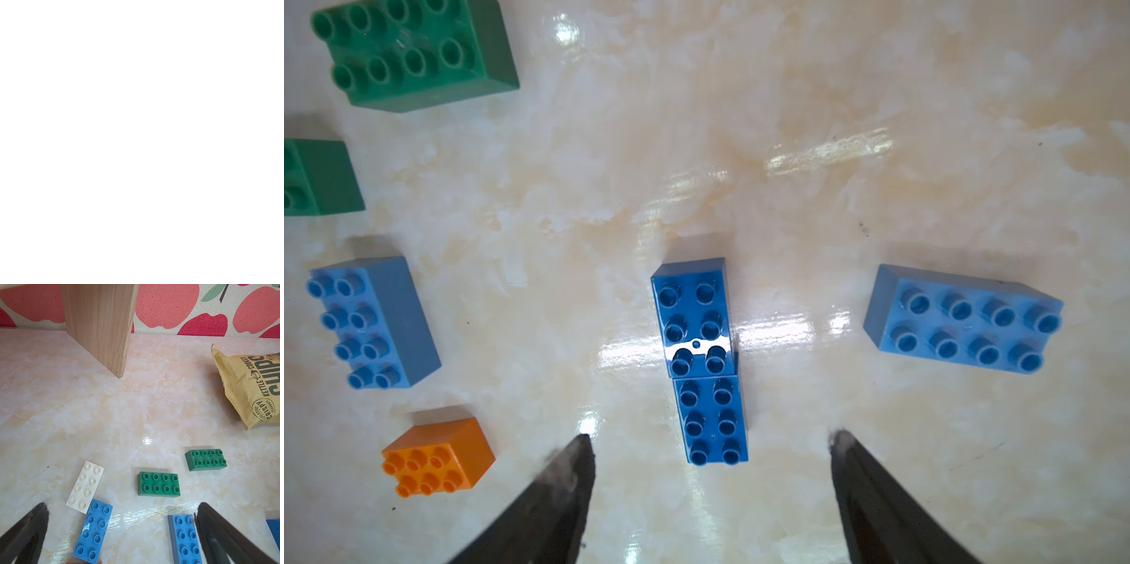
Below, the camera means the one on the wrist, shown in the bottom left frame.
What is the distance that the fingertips are from the white brick near (85, 487)?
(A) 15.2 cm
(B) 50.2 cm
(C) 91.4 cm
(D) 27.6 cm
A
